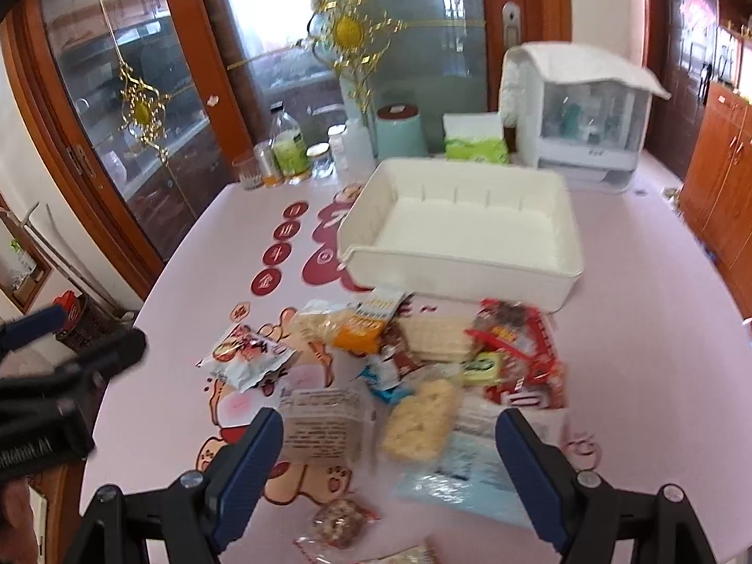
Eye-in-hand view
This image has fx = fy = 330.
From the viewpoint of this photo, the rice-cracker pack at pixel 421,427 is 28.7 centimeters away.
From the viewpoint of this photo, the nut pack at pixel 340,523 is 26.0 centimeters away.
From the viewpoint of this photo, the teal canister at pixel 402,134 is 57.2 centimeters away.
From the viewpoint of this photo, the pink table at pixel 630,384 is 31.6 centimeters away.
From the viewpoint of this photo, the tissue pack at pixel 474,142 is 56.6 centimeters away.
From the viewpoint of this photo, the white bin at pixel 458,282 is 38.8 centimeters away.
